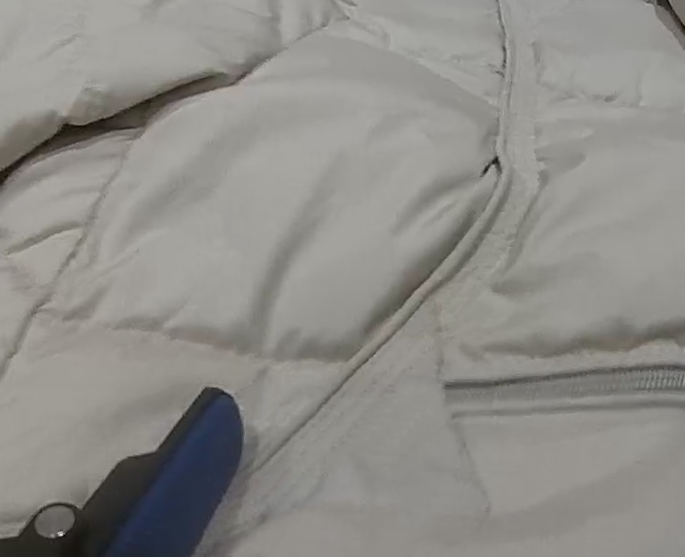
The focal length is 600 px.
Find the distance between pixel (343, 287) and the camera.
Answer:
Pixel (343, 287) sits about 12.7 centimeters away.
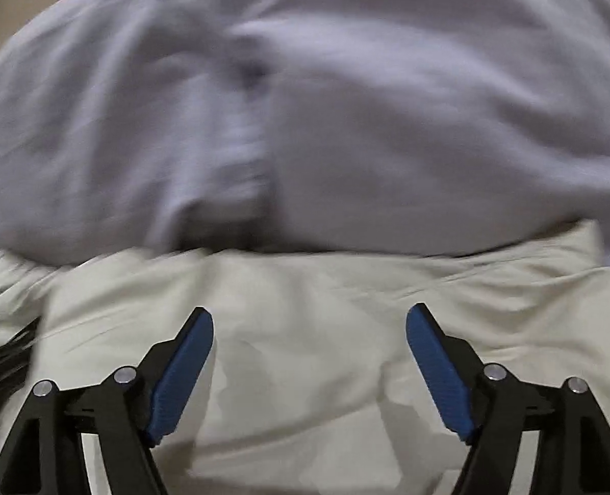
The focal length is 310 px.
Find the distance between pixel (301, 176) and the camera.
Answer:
Pixel (301, 176) sits about 19.4 centimeters away.
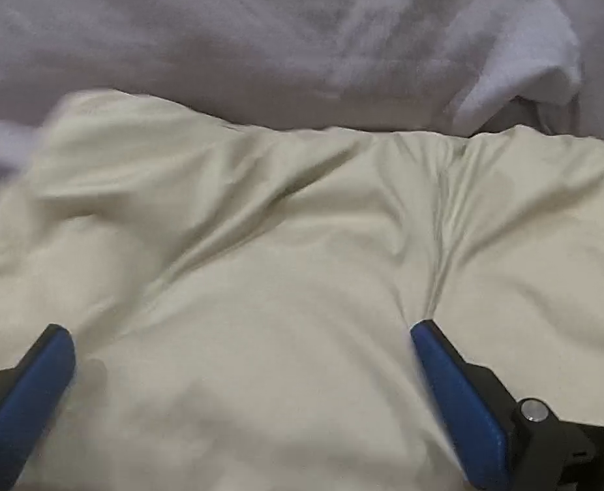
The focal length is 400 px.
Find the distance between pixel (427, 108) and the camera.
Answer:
Pixel (427, 108) sits about 20.3 centimeters away.
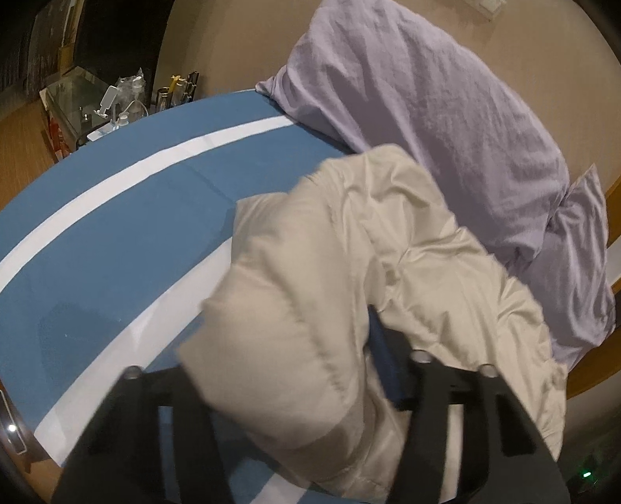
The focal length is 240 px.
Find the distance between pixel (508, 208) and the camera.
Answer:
Pixel (508, 208) sits about 31.8 centimeters away.
